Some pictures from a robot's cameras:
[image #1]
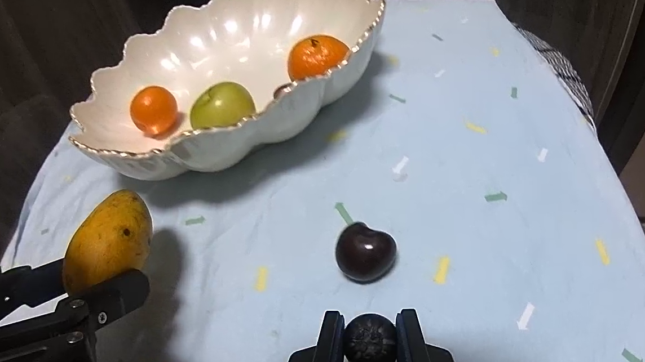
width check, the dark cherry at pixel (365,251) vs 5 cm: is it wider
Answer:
no
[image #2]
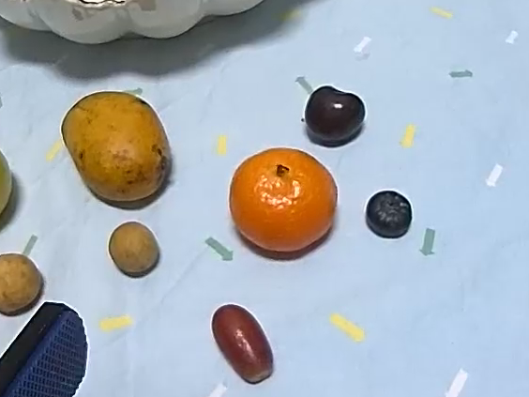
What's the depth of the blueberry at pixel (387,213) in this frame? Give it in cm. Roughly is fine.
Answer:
Approximately 26 cm.
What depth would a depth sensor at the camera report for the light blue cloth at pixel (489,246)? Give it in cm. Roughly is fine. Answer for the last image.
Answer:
25 cm, roughly.
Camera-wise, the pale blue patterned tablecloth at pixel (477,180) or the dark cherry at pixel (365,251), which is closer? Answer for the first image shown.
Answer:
That's the dark cherry.
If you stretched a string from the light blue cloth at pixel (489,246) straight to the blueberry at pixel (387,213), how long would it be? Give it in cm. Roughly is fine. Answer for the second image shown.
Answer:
Somewhere around 5 cm.
